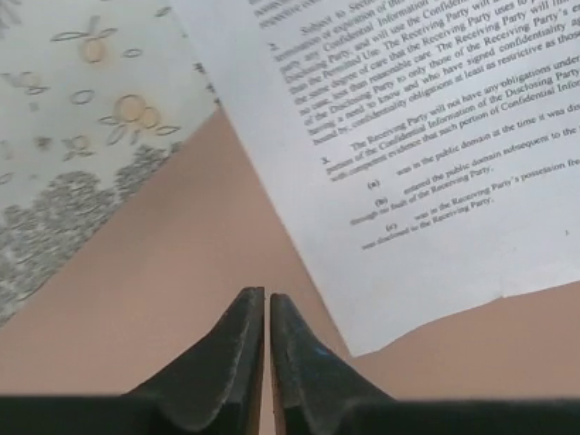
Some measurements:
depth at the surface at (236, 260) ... 238 mm.
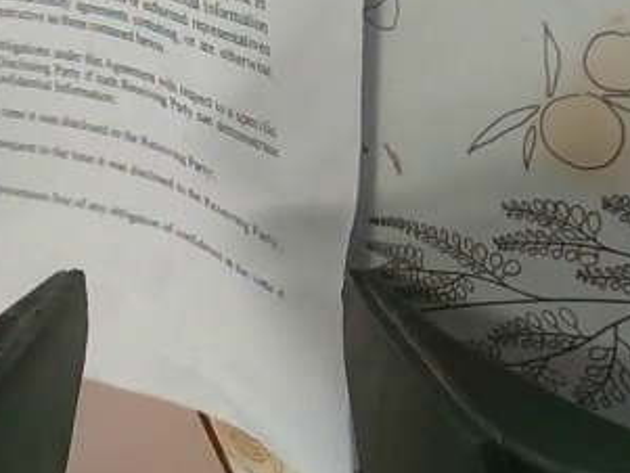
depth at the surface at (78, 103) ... 195 mm.
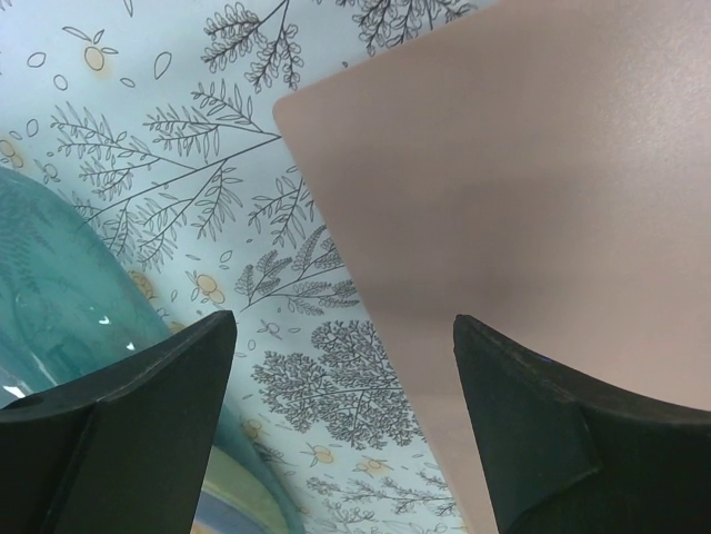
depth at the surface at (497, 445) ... 106 mm.
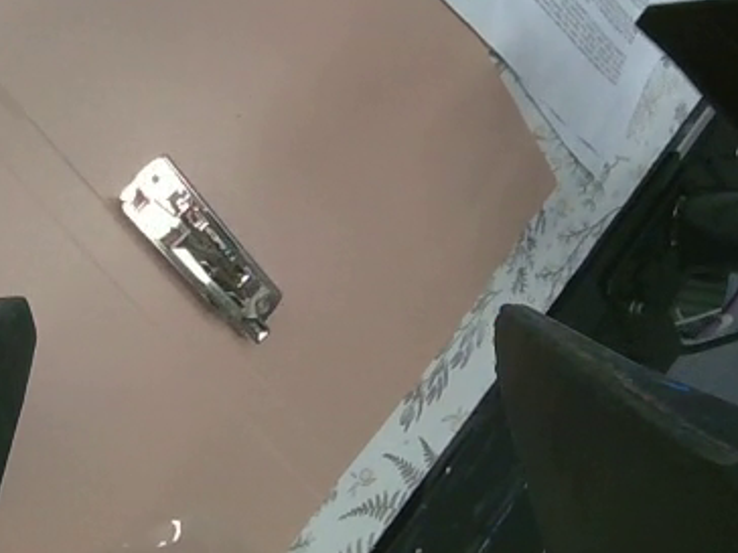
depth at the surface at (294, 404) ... 423 mm.
